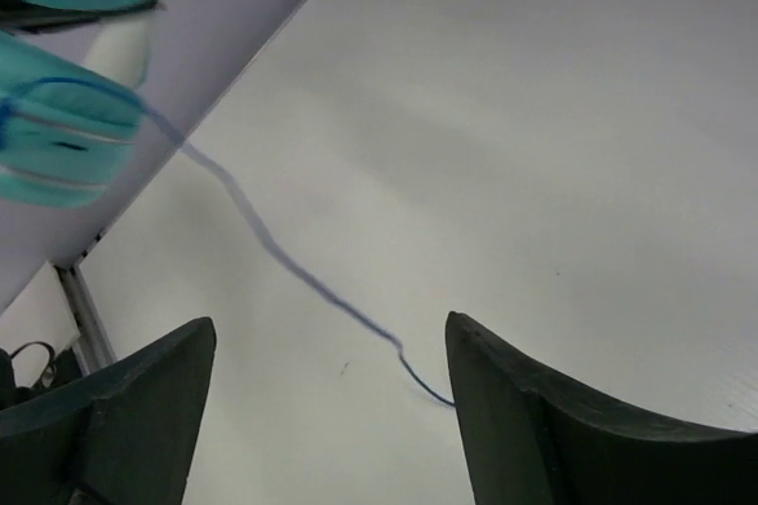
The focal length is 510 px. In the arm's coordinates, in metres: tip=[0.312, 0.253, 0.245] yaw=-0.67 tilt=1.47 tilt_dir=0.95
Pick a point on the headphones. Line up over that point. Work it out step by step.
Headphones: pixel (67, 134)
Spot straight below the gripper: (517, 465)
Offset right in the image ~ -0.073 m
Offset up in the image ~ 0.067 m
Image right, in the arm's axes = (cos(yaw), sin(yaw)) = (cos(-0.67), sin(-0.67)) = (0.784, -0.621)
Image up, in the arm's axes = (-sin(yaw), cos(yaw)) = (0.621, 0.784)
Move = offset right * image right + offset up * image up = -0.073 * (0.784, -0.621) + 0.067 * (0.621, 0.784) = (-0.016, 0.098) m
Target = tip + move = (0.312, 0.253) + (-0.016, 0.098) = (0.296, 0.351) m
Distance to move = sqrt((-0.016)**2 + 0.098**2) = 0.099 m
Lined up to begin with (within 0.02 m)? 0.099 >= 0.02, so no
